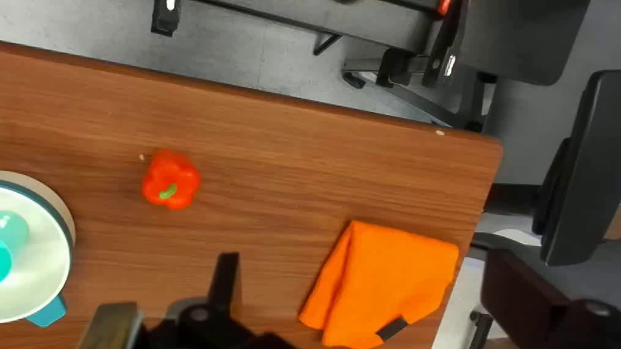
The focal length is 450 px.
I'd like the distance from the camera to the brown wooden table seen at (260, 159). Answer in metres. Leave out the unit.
0.448
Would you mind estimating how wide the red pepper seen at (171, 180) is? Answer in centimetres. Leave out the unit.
4.6
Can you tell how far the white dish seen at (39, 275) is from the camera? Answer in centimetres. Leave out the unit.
41.2
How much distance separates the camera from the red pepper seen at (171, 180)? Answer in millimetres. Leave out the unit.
377
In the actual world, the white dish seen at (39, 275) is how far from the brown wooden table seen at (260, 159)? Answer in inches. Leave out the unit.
9.2
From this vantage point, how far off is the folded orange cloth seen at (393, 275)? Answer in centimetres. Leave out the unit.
51.1
